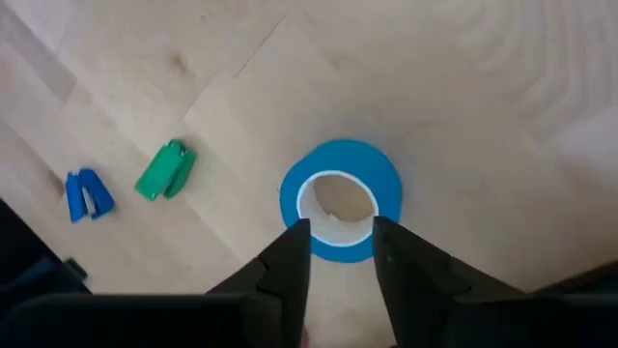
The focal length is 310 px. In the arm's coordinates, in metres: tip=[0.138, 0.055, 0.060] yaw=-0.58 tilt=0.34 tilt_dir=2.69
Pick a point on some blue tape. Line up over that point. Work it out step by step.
Blue tape: at (349, 158)
Where the gripper would land: (364, 179)
Gap right in the picture ≈ -0.010 m
Gap up in the picture ≈ 0.006 m
Picture right, in the arm's axes = (cos(yaw), sin(yaw)) = (cos(-0.58), sin(-0.58)) = (0.836, -0.548)
Picture up, in the arm's axes = (-sin(yaw), cos(yaw)) = (0.548, 0.836)
Move = gap right · picture right + gap up · picture up = -0.010 · (0.836, -0.548) + 0.006 · (0.548, 0.836) = (-0.005, 0.010) m
Target = tip + move = (0.138, 0.055) + (-0.005, 0.010) = (0.133, 0.065) m
Distance to move = √((-0.005)² + 0.010²) = 0.011 m
Lined up before moving (within 0.02 m)? 0.011 < 0.02, so yes
